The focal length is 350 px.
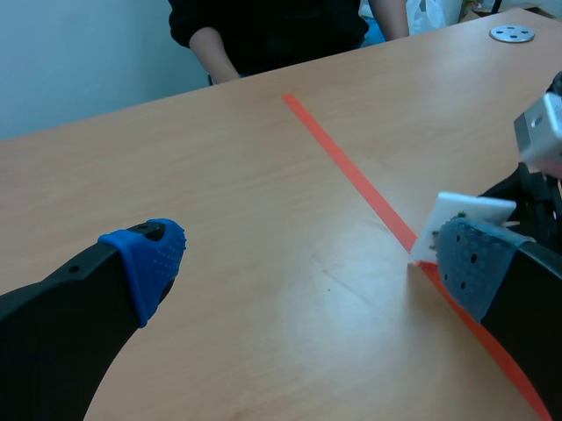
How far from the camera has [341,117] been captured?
0.506m

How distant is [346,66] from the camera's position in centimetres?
61.4

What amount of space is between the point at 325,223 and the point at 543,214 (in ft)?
0.631

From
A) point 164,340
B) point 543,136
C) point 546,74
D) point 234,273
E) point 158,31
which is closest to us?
point 543,136

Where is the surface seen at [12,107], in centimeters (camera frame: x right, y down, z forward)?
(-60.1, -24.3, 75.7)

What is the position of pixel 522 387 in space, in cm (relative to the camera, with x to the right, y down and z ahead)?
(17.8, 12.7, 25.5)

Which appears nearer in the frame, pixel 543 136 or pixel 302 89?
pixel 543 136

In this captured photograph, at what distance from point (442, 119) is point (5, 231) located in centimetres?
57.7

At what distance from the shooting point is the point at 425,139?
18.07 inches

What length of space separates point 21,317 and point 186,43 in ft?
3.010

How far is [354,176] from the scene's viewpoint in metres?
0.419

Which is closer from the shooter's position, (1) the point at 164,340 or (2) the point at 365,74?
(1) the point at 164,340

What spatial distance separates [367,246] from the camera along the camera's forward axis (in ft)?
1.146

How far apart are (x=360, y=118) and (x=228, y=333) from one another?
355 millimetres

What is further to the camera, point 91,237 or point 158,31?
point 158,31

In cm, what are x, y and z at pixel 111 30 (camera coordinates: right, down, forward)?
(-41.1, -44.7, 81.6)

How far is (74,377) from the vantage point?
2.90 inches

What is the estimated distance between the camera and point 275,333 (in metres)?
0.295

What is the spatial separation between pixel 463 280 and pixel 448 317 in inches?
8.72

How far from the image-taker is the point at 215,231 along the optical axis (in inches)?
14.81

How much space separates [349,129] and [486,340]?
1.027 ft

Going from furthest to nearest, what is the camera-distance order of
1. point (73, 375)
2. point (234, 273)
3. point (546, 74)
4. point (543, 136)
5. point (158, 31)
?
point (158, 31)
point (546, 74)
point (234, 273)
point (543, 136)
point (73, 375)

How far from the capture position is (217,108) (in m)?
0.545
